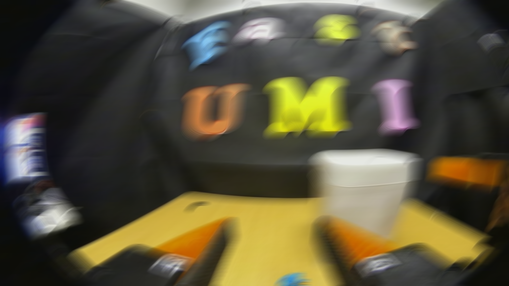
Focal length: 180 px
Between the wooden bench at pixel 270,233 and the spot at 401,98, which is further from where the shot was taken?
the spot at 401,98
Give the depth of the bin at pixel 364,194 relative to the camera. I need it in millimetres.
232 millimetres
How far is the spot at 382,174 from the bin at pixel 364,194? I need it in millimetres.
47 millimetres
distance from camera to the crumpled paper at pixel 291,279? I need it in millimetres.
237 millimetres
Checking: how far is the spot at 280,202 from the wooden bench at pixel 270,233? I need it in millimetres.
243 millimetres
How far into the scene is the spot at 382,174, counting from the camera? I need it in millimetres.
220 millimetres
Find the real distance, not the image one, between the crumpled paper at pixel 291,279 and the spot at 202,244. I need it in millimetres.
279 millimetres
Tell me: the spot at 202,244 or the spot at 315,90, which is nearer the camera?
the spot at 202,244
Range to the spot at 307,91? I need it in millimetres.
748 millimetres
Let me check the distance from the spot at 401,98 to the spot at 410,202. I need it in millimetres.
558 millimetres
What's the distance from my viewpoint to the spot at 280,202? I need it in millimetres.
676 millimetres
